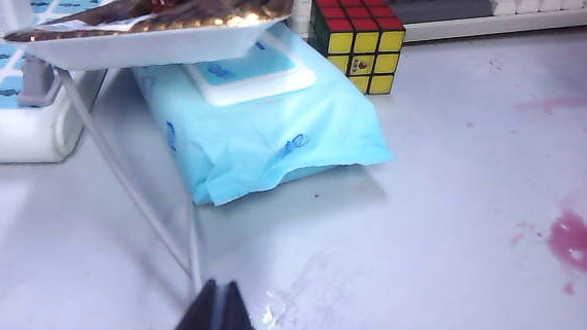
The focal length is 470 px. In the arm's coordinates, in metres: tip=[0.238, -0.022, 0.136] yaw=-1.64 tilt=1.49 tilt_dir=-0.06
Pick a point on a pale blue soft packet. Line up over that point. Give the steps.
Pale blue soft packet: at (235, 150)
Spot straight below the gripper: below the image
Offset right in the image ≈ -0.009 m
Offset up in the image ≈ 0.124 m
Image right, in the arm's axes = (cos(yaw), sin(yaw)) = (cos(-1.64), sin(-1.64)) = (-0.069, -0.998)
Image up, in the arm's axes = (-sin(yaw), cos(yaw)) = (0.998, -0.069)
Move = offset right * image right + offset up * image up = -0.009 * (-0.069, -0.998) + 0.124 * (0.998, -0.069) = (0.124, 0.000) m
Target = tip + move = (0.238, -0.022) + (0.124, 0.000) = (0.362, -0.022) m
Length of the move = sqrt(0.124^2 + 0.000^2) = 0.124 m
Lined up to begin with (within 0.02 m)? 0.124 >= 0.02, so no
